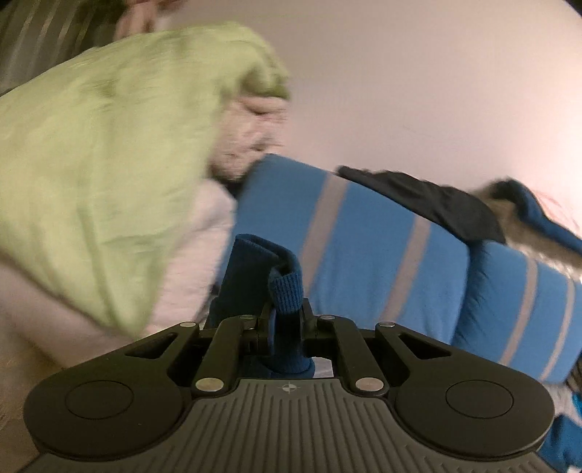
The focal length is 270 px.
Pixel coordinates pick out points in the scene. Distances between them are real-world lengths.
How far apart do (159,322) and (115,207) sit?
236 millimetres

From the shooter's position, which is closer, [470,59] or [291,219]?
[291,219]

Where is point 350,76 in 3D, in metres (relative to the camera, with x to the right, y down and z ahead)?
(0.210, -0.568, 0.784)

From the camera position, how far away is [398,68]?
73.4cm

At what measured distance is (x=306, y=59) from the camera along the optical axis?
80.3cm

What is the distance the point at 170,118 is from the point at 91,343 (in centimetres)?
27.7

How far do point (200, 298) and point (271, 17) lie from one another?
103.0cm

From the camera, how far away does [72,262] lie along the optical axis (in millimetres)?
173

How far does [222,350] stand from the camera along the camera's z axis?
0.08 metres

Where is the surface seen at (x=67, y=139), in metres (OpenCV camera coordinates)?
(-0.214, -0.100, 0.182)

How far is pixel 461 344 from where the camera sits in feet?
1.73

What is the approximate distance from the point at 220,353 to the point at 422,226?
0.57 metres

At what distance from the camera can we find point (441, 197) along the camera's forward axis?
2.004 feet

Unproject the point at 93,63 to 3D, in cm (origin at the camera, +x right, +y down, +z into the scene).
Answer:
(-25.6, -23.6, 22.5)

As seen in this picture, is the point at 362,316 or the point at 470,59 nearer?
the point at 362,316

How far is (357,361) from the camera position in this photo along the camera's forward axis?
0.228ft

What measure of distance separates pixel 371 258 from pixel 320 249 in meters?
0.11

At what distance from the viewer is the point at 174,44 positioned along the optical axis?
284 millimetres

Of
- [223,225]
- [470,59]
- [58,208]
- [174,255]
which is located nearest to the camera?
[58,208]

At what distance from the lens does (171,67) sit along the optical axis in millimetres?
267

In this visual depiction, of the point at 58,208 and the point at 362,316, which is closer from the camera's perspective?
the point at 58,208

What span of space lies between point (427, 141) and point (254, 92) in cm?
57.2

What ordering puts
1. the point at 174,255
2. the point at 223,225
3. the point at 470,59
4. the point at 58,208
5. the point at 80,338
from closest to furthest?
the point at 58,208, the point at 80,338, the point at 174,255, the point at 223,225, the point at 470,59
